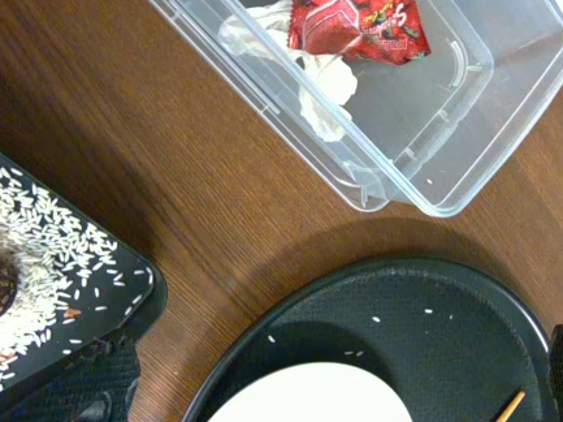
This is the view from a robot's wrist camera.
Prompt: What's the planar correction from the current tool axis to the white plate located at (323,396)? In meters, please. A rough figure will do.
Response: 0.02 m left / 0.21 m down

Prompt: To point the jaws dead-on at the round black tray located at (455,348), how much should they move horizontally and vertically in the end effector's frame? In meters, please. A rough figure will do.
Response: 0.10 m right / 0.21 m down

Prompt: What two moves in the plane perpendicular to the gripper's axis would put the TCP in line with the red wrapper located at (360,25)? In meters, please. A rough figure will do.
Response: 0.01 m right / 0.05 m up

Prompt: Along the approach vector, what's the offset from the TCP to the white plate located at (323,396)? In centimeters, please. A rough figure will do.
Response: About 15 cm

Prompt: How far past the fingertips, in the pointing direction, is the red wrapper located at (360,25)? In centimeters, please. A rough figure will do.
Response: About 26 cm

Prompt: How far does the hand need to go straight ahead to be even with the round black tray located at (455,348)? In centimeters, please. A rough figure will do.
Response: About 21 cm

